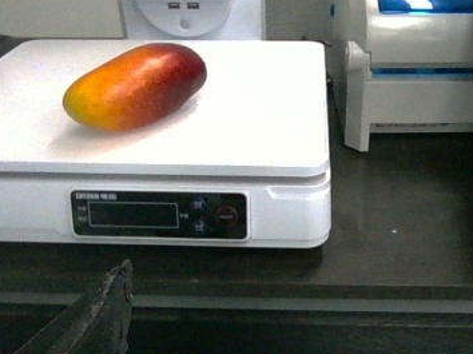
[request] Am I, at my fingertips, closer than 200 mm to the mango? (yes/no)
[reply] no
[request] In which direction and by how much should the end effector translate sideways to align with the white-and-blue printer?
[reply] 108 mm right
[request] How far is the white-and-blue printer in front of your fingers, counting only the gripper's forward direction?
[reply] 428 mm
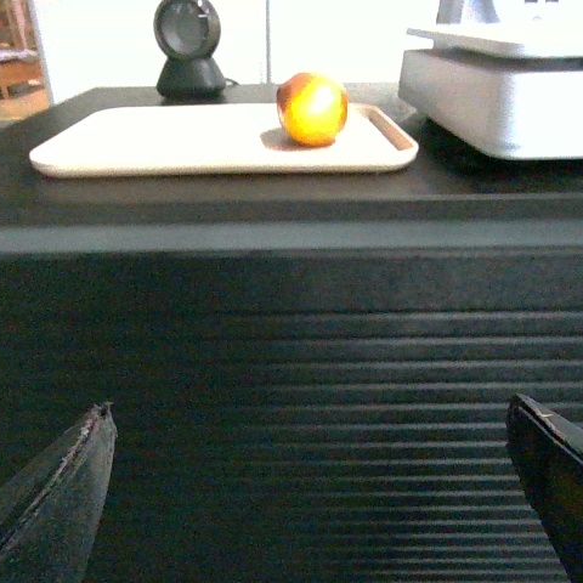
[request] Am I, at my fingertips, closer than 170 mm to the scale? (yes/no)
[reply] no
